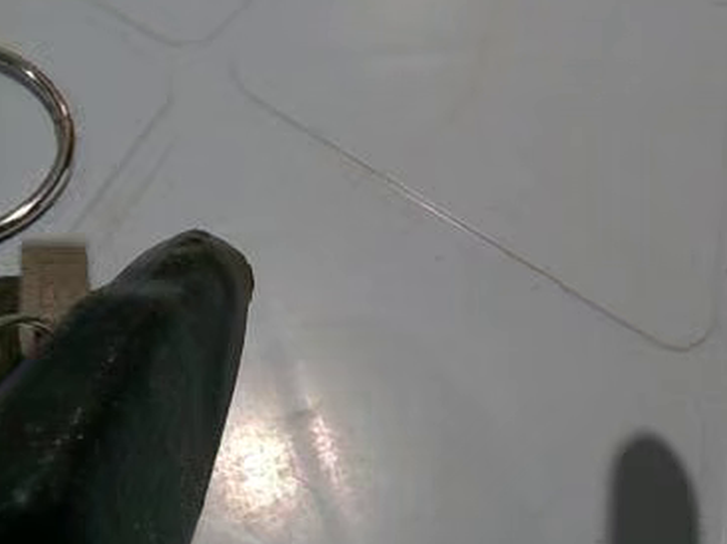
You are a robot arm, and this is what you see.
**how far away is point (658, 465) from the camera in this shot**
13.1 cm

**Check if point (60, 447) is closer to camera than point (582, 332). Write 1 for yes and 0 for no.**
1

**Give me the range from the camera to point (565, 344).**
13.9 cm

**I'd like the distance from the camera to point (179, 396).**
8.2 cm

